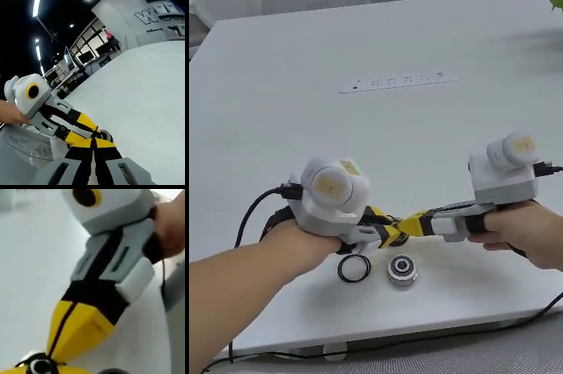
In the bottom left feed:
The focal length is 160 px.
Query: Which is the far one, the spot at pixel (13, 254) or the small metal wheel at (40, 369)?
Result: spot at pixel (13, 254)
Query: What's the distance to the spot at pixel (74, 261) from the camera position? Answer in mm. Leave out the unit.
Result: 291
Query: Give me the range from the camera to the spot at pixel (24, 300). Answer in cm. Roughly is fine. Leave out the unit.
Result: 19
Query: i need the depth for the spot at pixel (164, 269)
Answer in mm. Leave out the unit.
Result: 260
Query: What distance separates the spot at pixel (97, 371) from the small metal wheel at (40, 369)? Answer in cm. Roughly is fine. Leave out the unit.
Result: 6
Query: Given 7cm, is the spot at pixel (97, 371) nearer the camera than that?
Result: no
